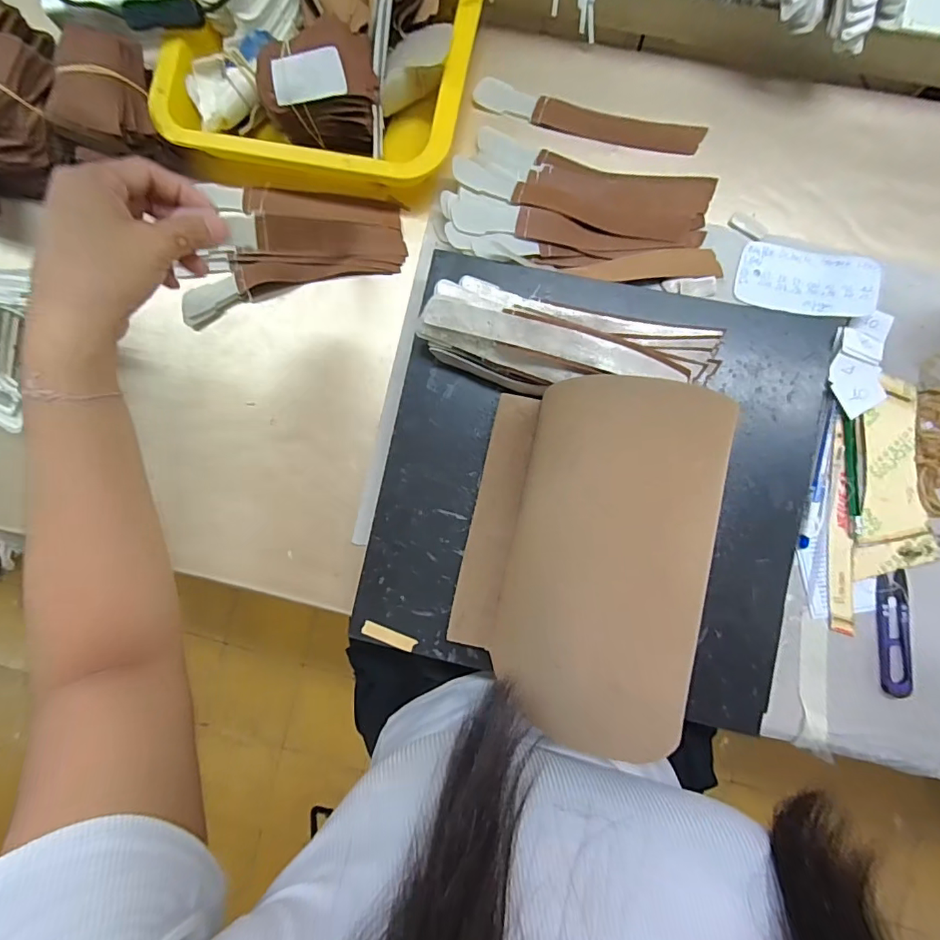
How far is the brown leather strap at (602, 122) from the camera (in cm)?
42.1
